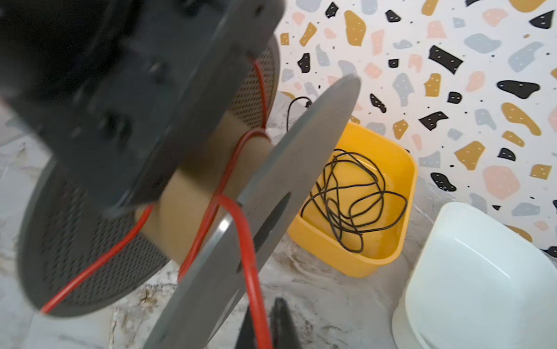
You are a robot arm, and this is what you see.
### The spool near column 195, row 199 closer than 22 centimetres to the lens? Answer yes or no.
Yes.

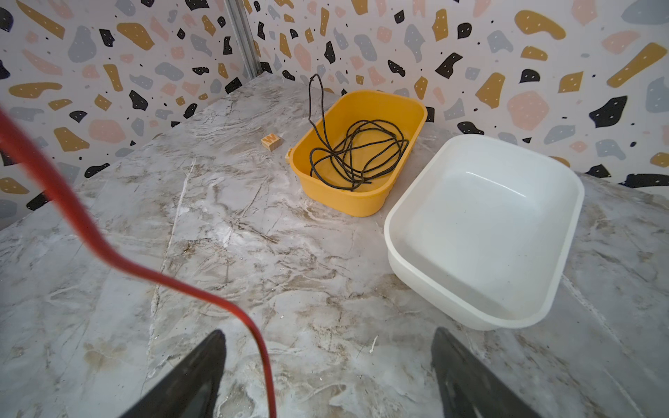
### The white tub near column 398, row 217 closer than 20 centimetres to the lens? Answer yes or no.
No.

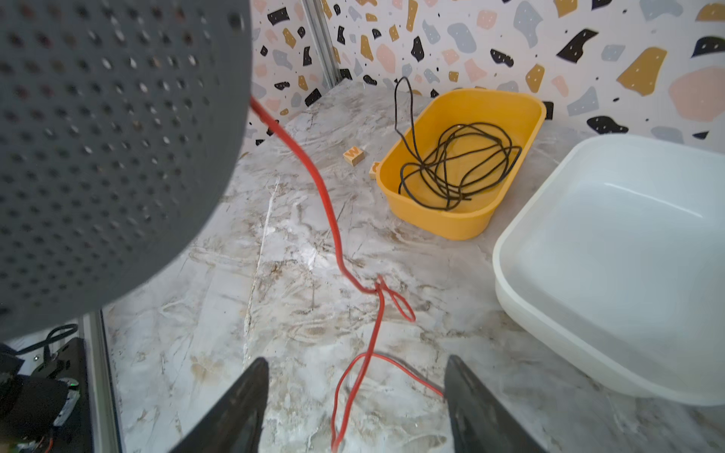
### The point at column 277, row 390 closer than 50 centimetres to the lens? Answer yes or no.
Yes.

